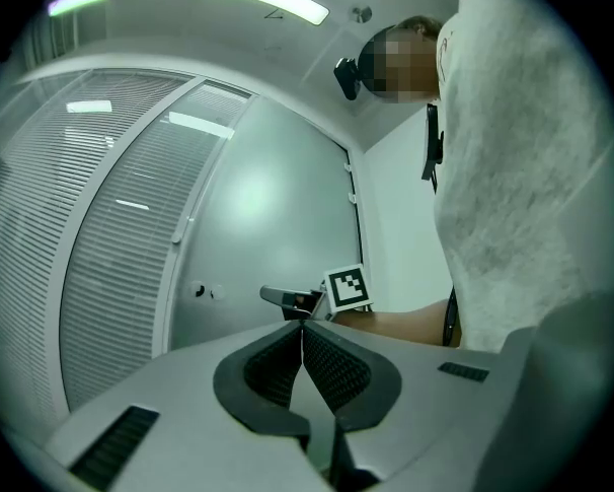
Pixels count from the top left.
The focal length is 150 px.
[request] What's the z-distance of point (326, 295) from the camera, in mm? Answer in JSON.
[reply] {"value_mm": 230}
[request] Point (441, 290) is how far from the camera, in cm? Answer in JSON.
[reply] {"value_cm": 65.6}
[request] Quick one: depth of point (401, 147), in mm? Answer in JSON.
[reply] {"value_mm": 1059}
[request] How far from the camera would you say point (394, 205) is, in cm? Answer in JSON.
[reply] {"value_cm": 102.2}
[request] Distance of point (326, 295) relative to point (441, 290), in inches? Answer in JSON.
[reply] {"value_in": 32.5}
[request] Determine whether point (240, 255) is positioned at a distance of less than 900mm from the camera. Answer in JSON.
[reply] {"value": true}
